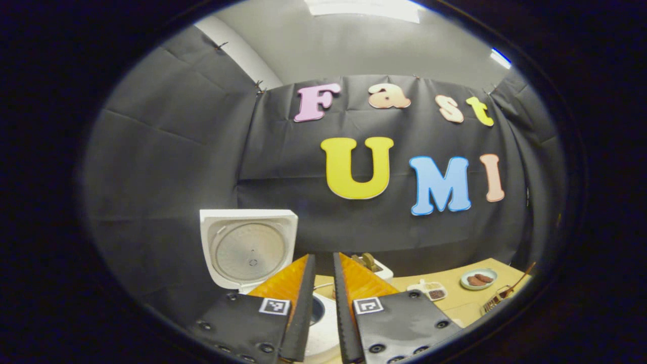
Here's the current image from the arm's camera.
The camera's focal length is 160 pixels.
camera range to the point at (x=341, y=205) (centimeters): 77.9
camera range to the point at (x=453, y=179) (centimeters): 66.1
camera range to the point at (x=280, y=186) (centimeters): 86.5
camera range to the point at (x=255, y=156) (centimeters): 95.0
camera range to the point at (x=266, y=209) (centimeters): 86.1
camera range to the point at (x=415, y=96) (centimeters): 78.0
